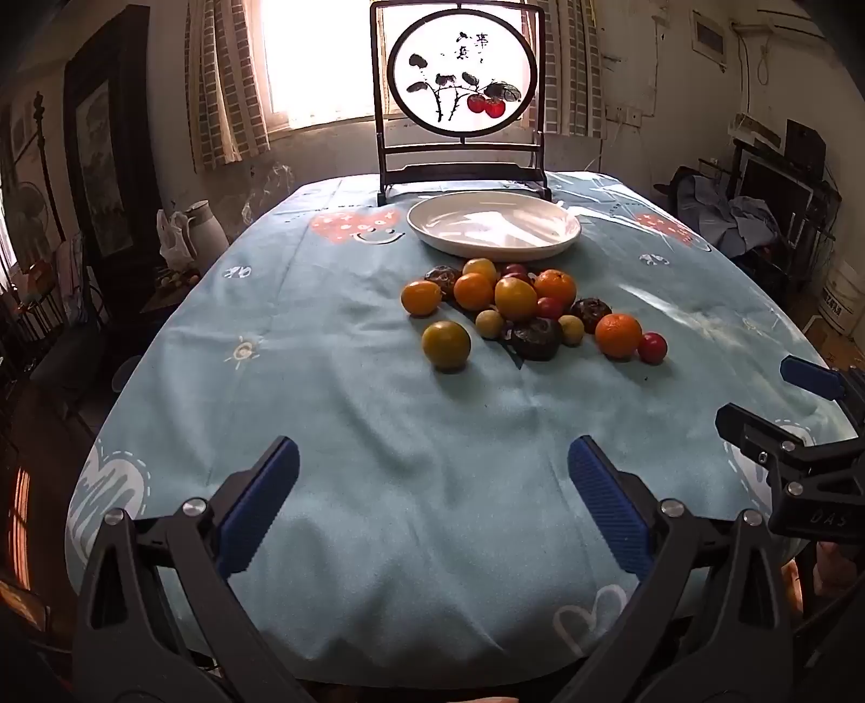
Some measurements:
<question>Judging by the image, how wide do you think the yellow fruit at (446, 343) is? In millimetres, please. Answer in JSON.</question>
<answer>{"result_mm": 38}</answer>
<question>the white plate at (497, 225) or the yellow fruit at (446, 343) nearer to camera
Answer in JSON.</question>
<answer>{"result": "yellow fruit"}</answer>
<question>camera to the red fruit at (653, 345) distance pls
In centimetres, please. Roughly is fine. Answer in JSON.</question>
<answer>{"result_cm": 25}</answer>
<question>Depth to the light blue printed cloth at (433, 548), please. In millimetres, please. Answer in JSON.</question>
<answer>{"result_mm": 156}</answer>
